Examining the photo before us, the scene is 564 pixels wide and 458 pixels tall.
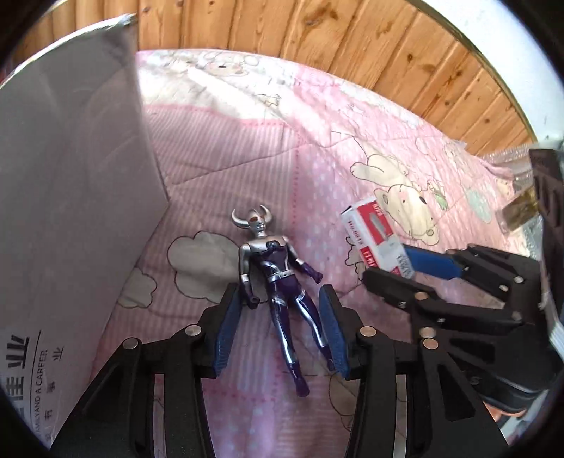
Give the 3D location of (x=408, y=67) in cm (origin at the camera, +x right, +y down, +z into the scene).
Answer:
(23.5, -30.0, 25.3)

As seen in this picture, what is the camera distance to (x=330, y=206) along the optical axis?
162 mm

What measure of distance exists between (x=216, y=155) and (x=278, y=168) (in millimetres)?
51

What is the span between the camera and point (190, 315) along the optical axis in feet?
0.35

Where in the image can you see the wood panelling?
(353,46)

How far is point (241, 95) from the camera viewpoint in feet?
0.67

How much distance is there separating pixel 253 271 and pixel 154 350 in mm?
74

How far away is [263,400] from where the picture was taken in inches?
3.76

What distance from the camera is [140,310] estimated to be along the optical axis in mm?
101

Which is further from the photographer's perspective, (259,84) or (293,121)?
(259,84)

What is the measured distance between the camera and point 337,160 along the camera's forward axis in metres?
0.19

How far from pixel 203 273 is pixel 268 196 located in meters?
0.07

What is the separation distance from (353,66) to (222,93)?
0.25 metres

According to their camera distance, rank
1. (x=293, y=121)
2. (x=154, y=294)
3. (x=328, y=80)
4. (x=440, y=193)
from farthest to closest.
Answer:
(x=328, y=80), (x=440, y=193), (x=293, y=121), (x=154, y=294)

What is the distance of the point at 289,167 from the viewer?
0.558ft

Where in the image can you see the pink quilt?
(353, 148)

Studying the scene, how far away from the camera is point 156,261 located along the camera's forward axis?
11.6cm

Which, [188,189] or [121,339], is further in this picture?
[188,189]

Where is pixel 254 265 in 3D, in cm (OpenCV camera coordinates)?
(-1.5, 2.0, 12.9)

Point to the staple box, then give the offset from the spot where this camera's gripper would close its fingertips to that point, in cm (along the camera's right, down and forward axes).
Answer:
[375,240], offset (6.7, -3.0, 0.8)

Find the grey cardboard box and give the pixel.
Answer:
(71, 197)
